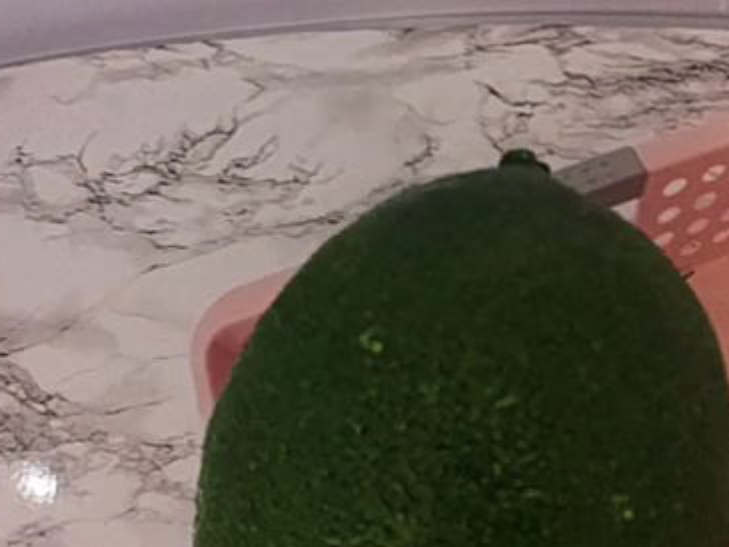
Let me know the depth of the surface at <276, 138>. Answer: Its depth is about 33.4 cm.
Quick check: how far is the surface at <378, 230> from the surface at <406, 302>? Answer: Approximately 1.1 cm.
Say whether the surface at <714, 538> is located less than 5 cm from the camera that shot this. Answer: no
How far is the surface at <248, 208> from me, looking through this camera? Answer: Around 31.8 cm.
Checking: how far is the surface at <406, 302> from my camera right now? Answer: Somewhere near 6.3 cm.
Distance of the surface at <402, 304> relative to the surface at <248, 208>? Answer: About 26.4 cm.
